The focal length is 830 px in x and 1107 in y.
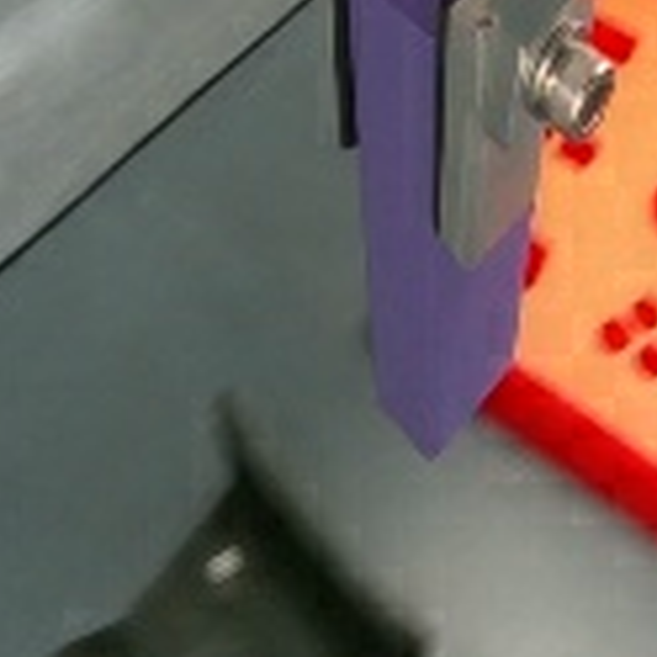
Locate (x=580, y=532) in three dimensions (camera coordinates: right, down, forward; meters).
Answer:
(0.127, 0.077, 0.408)

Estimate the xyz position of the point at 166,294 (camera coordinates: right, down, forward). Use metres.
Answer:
(-0.090, -0.015, 0.470)

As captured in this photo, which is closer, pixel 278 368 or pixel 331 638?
pixel 331 638

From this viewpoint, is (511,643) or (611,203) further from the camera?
(611,203)

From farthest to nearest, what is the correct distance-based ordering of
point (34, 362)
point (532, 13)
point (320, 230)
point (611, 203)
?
1. point (320, 230)
2. point (34, 362)
3. point (611, 203)
4. point (532, 13)

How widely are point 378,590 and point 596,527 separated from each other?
0.136 m

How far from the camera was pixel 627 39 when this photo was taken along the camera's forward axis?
481mm

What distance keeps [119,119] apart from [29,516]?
0.602 ft

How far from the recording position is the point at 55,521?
41.9cm

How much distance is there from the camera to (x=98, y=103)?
49.4 centimetres

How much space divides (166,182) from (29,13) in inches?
4.05

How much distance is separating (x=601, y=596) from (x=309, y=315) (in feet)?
0.620

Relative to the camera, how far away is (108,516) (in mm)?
419

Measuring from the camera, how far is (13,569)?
0.410 meters

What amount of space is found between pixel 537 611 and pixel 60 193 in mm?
315

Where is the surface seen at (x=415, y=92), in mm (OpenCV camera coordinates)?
(15, -29, 135)

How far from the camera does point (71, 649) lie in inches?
14.27

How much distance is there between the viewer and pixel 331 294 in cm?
46.8

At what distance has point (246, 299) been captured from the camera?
18.40 inches

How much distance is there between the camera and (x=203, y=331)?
0.460 metres

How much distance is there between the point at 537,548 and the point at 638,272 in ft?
0.381

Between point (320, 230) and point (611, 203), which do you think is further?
point (320, 230)

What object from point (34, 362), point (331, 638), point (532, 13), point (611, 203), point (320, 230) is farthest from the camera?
point (320, 230)
